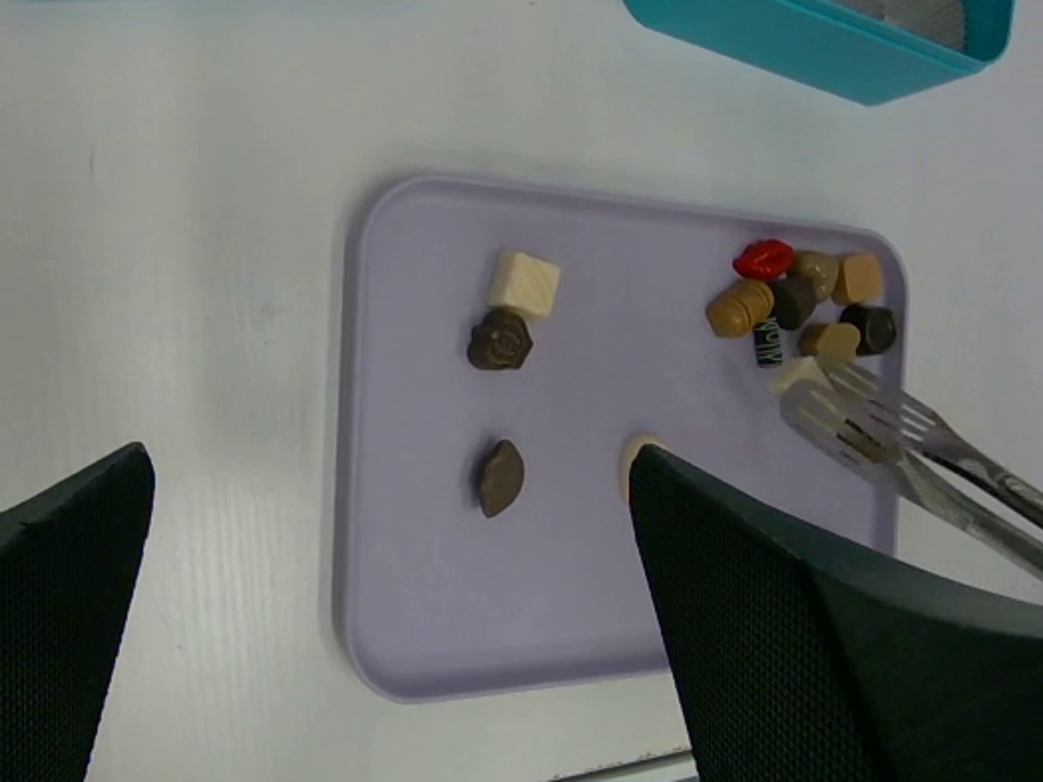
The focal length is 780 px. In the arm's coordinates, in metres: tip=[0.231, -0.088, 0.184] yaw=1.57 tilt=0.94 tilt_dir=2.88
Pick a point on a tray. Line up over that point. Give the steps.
Tray: at (456, 599)
Spot straight below the gripper: (252, 428)
Offset right in the picture ≈ 0.088 m
Offset up in the picture ≈ -0.075 m
Picture right, in the arm's axes = (cos(yaw), sin(yaw)) = (cos(1.57), sin(1.57)) = (0.001, 1.000)
Picture up, in the arm's axes = (-sin(yaw), cos(yaw)) = (-1.000, 0.001)
Move = offset right * picture right + offset up * picture up = 0.088 * (0.001, 1.000) + (-0.075) * (-1.000, 0.001) = (0.075, 0.088) m
Goal = tip + move = (0.231, -0.088) + (0.075, 0.088) = (0.306, 0.000) m
Distance to move = sqrt(0.075^2 + 0.088^2) = 0.116 m
Lined up to begin with (within 0.02 m)? 0.116 >= 0.02, so no
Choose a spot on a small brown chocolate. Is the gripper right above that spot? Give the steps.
Small brown chocolate: at (500, 345)
Spot straight below the gripper: (252, 428)
Offset right in the picture ≈ 0.098 m
Offset up in the picture ≈ 0.034 m
Picture right, in the arm's axes = (cos(yaw), sin(yaw)) = (cos(1.57), sin(1.57)) = (0.001, 1.000)
Picture up, in the arm's axes = (-sin(yaw), cos(yaw)) = (-1.000, 0.001)
Move = offset right * picture right + offset up * picture up = 0.098 * (0.001, 1.000) + 0.034 * (-1.000, 0.001) = (-0.034, 0.098) m
Goal = tip + move = (0.231, -0.088) + (-0.034, 0.098) = (0.197, 0.010) m
Distance to move = sqrt((-0.034)^2 + 0.098^2) = 0.104 m
Lined up (within 0.02 m)? 0.104 >= 0.02, so no
